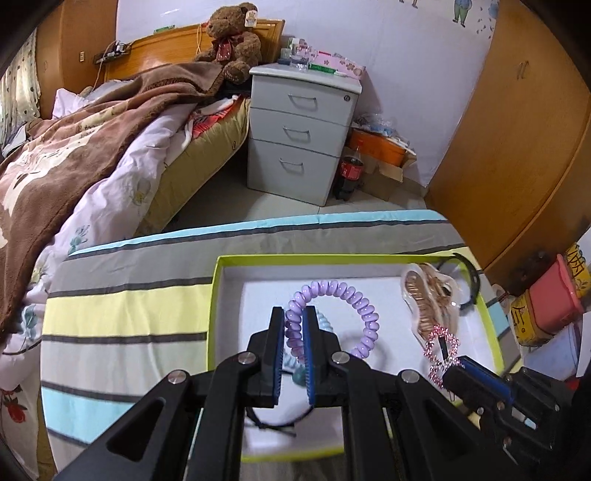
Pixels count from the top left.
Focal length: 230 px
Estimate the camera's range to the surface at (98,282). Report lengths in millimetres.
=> 170 millimetres
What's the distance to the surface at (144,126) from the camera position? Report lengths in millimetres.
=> 429 millimetres
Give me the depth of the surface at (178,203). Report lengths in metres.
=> 0.590 metres
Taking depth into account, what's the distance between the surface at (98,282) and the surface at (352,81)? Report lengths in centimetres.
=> 98.1 centimetres
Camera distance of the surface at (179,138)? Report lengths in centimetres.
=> 54.8 centimetres
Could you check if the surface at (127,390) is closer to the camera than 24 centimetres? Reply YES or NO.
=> YES
